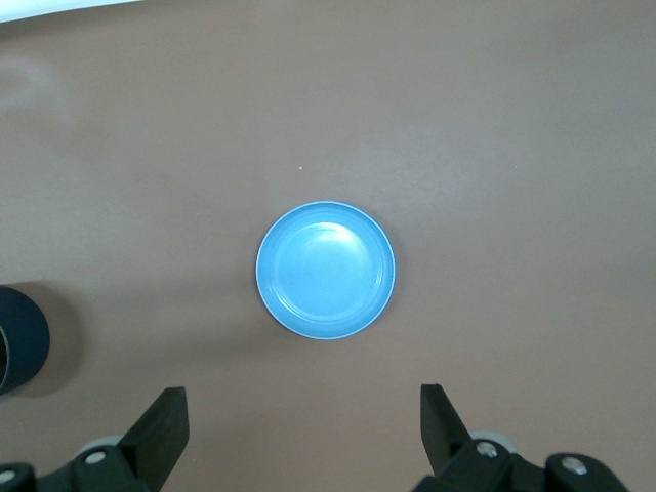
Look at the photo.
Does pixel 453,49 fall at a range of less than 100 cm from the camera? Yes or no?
yes

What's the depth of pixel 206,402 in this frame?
60.4 cm

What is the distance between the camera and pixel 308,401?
60.2 cm

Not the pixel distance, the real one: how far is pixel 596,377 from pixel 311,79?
61.6 cm

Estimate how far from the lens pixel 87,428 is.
60.9 cm

